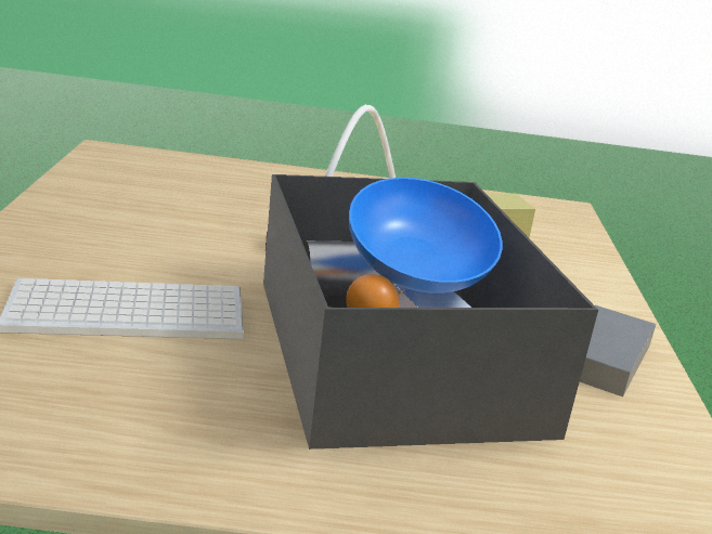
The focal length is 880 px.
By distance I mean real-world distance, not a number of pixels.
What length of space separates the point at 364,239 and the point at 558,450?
0.354 meters

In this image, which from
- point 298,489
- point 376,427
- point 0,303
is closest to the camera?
point 298,489

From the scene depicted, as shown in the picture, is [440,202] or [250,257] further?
[250,257]

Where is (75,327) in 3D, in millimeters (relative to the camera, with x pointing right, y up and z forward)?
(-349, -76, 1093)

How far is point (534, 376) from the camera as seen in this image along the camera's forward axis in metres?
0.963

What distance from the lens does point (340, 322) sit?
0.880m

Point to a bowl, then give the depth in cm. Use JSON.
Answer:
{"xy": [424, 234], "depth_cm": 118.0}

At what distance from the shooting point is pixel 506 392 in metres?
0.965

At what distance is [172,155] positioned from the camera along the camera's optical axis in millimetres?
1776

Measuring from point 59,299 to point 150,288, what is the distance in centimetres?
11.9

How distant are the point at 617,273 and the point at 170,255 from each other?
738 millimetres

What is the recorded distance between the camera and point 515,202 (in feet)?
4.810

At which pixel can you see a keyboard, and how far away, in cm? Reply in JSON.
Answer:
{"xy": [123, 309], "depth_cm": 113.8}

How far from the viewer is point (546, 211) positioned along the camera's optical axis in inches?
68.04

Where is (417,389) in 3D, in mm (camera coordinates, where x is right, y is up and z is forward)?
(66, -131, 937)

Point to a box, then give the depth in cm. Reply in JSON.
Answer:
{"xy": [616, 350], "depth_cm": 114.9}

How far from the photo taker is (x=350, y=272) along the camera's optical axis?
1187 millimetres

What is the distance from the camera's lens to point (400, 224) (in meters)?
1.179

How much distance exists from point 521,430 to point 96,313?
21.58 inches

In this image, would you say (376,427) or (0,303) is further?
(0,303)
